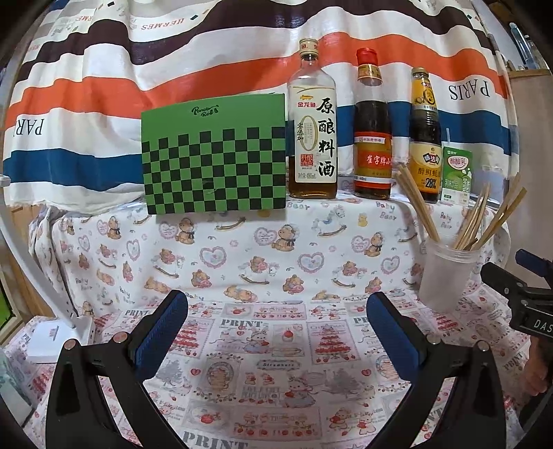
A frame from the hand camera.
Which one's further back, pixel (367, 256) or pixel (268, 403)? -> pixel (367, 256)
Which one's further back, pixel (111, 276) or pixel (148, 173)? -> pixel (111, 276)
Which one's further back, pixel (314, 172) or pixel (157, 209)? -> pixel (314, 172)
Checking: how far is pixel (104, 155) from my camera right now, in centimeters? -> 23.7 centimeters
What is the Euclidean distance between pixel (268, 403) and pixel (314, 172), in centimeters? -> 27.4 centimeters
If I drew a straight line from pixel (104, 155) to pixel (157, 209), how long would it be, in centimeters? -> 15.2 centimeters
